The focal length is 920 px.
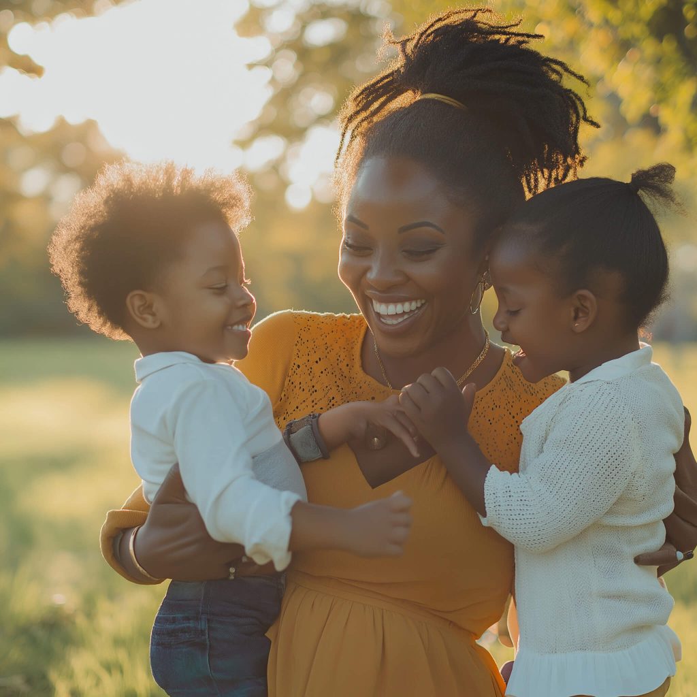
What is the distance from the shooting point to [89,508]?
31.1 ft

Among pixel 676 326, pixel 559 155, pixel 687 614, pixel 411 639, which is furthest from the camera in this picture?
pixel 676 326

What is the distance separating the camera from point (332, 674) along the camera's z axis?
8.29 ft

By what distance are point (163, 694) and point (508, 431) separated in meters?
2.34

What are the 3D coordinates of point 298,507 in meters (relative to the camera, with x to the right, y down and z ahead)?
(-0.11, 0.35, 2.03)

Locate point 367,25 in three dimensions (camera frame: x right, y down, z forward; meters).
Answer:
(0.20, -3.51, 10.02)

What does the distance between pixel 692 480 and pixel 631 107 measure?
3.62m

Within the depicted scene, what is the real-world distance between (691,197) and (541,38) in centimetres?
1566

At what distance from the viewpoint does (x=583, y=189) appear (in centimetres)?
252

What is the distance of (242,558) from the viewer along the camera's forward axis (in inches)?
96.6

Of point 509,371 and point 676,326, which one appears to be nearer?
point 509,371

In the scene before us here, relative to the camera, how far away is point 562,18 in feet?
16.8

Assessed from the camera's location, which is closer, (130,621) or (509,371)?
(509,371)

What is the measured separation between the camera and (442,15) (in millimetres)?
3221

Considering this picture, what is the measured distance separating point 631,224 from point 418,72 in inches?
38.6

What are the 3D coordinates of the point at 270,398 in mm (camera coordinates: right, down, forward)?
(-247, 159, 2928)

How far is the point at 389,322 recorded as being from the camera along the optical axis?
2740mm

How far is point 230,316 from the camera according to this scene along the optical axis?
2.42 metres

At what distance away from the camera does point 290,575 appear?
106 inches

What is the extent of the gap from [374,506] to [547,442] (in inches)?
23.4

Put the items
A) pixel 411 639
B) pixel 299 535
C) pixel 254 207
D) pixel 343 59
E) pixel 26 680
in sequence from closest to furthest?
pixel 299 535, pixel 411 639, pixel 26 680, pixel 343 59, pixel 254 207

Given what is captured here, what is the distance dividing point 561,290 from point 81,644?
12.3ft
